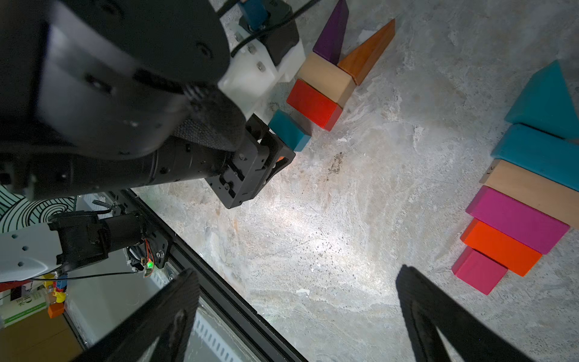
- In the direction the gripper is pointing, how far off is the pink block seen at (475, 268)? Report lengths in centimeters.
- ~7.5 cm
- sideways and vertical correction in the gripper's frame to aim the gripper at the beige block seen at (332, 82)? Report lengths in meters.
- 0.040 m to the right, 0.076 m up
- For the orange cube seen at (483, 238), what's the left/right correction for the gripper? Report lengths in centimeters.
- 17.4 cm to the right
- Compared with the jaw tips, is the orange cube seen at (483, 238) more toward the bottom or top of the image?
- top
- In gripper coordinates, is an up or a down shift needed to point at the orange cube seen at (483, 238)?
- down
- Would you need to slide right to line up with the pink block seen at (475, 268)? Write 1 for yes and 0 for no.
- 1
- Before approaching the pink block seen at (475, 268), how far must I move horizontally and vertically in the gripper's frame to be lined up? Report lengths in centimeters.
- 16.9 cm to the right, 6.9 cm down
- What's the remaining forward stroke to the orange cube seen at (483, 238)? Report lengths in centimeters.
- ~8.5 cm
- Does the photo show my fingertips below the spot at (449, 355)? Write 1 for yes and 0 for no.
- 0
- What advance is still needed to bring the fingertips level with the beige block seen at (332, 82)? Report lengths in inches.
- ~7.2 in
